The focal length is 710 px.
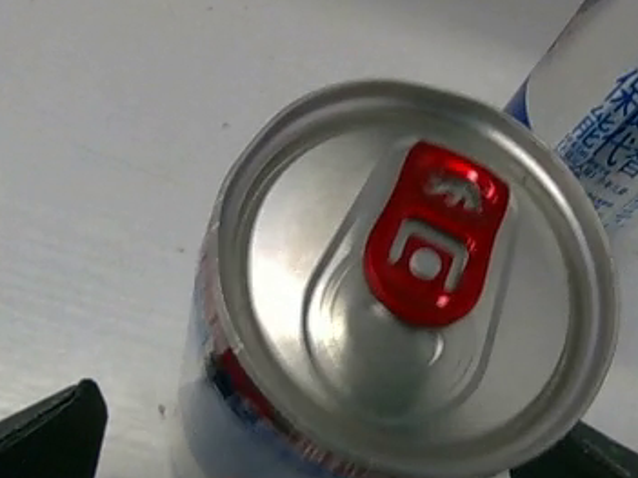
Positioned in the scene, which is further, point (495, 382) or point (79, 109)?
point (79, 109)

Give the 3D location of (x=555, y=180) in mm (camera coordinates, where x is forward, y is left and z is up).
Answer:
(96, -32, 8)

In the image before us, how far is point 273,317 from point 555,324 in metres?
0.036

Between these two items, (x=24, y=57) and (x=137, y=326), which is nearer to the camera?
(x=137, y=326)

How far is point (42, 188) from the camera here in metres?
0.222

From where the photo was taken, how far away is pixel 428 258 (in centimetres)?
8.7

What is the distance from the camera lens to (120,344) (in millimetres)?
206

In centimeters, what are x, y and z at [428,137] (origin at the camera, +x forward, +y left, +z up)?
(9.5, -1.4, 1.3)

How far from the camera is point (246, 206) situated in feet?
0.281

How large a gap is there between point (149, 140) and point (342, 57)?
8.0 centimetres

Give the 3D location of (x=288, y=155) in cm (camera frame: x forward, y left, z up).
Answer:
(9.0, 0.4, 1.0)

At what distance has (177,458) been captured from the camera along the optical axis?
7.62 inches

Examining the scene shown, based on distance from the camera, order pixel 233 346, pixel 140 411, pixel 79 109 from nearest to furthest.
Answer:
pixel 233 346 < pixel 140 411 < pixel 79 109

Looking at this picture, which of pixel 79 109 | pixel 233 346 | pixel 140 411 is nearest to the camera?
pixel 233 346

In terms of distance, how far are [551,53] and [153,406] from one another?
143 mm

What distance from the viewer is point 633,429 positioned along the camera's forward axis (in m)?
0.231

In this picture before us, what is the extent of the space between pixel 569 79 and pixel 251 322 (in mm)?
123

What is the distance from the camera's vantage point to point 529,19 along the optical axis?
11.93 inches

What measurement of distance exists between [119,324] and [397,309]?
144 millimetres

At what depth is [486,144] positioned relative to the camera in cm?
9.7

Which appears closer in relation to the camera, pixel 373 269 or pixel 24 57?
pixel 373 269

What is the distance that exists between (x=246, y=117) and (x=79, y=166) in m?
0.058

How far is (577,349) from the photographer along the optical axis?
8.8 centimetres
